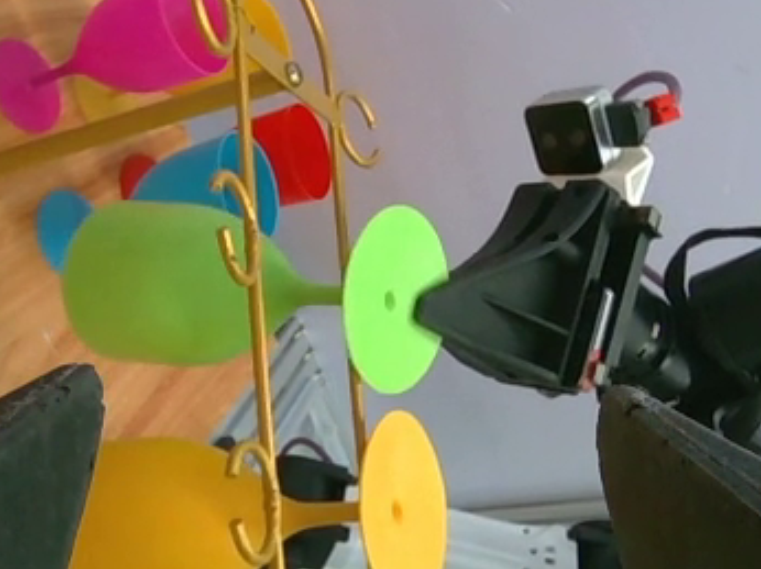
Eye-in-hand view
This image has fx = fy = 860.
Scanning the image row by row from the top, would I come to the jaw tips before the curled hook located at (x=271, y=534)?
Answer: yes
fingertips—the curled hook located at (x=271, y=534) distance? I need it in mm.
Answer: 119 millimetres
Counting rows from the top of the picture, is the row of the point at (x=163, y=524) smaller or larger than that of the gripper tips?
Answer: larger
